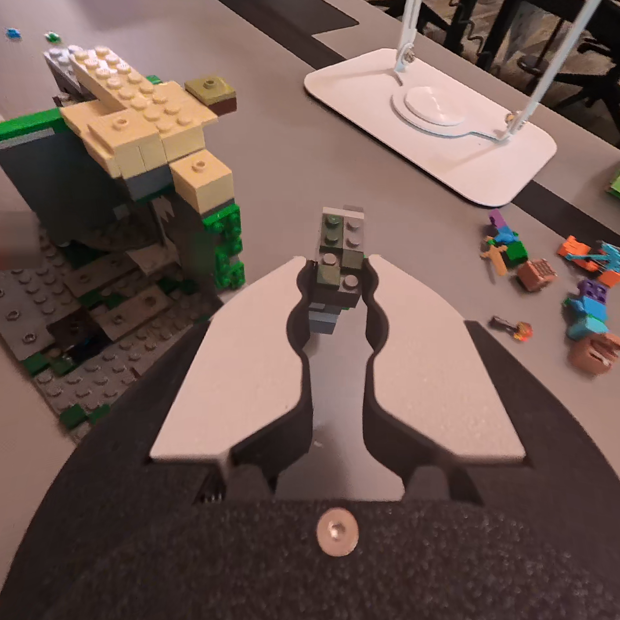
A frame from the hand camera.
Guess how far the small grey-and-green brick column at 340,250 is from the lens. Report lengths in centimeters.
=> About 12.5 centimetres.
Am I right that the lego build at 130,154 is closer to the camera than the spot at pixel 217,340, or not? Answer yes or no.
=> No.
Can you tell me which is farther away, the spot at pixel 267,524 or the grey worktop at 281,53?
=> The grey worktop at 281,53.
